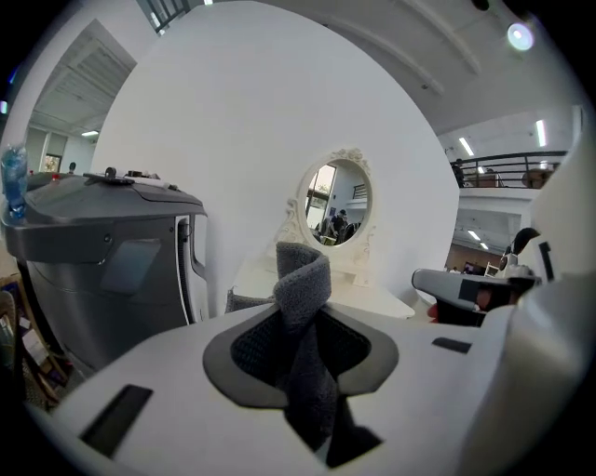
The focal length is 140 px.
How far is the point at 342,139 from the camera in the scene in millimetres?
780

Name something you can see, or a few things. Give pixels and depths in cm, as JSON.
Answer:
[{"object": "cloth", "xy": [304, 279], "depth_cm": 8.6}]

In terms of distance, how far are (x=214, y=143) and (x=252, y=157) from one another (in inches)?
10.24

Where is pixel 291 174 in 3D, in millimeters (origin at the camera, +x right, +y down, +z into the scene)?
(-34, -358, 779)

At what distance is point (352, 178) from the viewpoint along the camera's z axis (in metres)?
0.884

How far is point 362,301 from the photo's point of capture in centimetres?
68.5

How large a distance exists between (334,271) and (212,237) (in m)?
0.791

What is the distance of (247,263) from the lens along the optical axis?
829 mm

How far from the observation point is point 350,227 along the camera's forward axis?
3.066ft

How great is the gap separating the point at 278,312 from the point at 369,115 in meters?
1.281

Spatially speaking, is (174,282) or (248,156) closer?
(174,282)

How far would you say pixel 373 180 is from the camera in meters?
0.860

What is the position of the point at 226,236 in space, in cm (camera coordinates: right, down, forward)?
(-41.5, 0.6, 78.3)

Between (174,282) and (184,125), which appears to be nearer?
(174,282)

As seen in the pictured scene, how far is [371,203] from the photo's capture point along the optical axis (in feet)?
2.914

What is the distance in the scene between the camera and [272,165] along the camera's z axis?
29.70 inches

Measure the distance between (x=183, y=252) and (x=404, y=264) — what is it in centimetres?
150.8

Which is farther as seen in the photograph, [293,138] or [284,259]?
[293,138]
